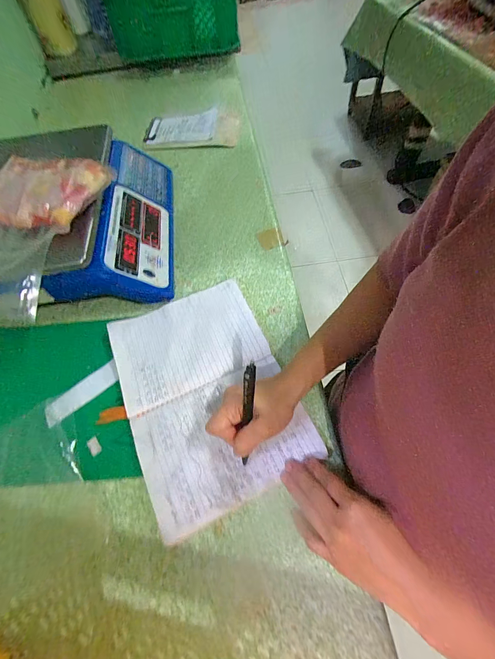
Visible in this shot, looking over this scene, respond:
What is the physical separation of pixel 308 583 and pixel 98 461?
26.6cm

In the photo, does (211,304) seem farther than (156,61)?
No

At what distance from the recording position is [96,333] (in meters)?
0.445

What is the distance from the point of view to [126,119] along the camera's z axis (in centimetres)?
125.7

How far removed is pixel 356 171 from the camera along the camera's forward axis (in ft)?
6.730

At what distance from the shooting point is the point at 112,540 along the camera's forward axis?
31.2 centimetres

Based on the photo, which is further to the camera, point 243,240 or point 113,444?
point 243,240

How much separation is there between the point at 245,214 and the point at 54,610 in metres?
0.596

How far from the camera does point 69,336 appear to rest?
446mm

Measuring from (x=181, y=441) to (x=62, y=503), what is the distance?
0.152 meters

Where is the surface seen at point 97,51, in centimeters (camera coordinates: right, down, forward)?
(-48.3, -89.7, 93.0)

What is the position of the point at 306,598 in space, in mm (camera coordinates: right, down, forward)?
(56, 259, 277)

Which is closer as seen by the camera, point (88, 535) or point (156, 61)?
point (88, 535)

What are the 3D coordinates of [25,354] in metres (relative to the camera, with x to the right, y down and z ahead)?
(-0.334, 0.038, 0.434)

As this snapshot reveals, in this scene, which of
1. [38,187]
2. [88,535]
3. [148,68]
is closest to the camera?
[88,535]

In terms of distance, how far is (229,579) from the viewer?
289 mm

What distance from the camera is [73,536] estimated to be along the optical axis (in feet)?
1.046

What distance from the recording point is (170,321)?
16.44 inches

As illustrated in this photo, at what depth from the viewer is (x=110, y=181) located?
40.4 centimetres

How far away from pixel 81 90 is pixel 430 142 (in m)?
1.846

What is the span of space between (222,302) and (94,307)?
21.5 cm

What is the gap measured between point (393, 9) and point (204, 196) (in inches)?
84.89

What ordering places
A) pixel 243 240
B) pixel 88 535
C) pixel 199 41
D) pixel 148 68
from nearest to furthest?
1. pixel 88 535
2. pixel 243 240
3. pixel 199 41
4. pixel 148 68
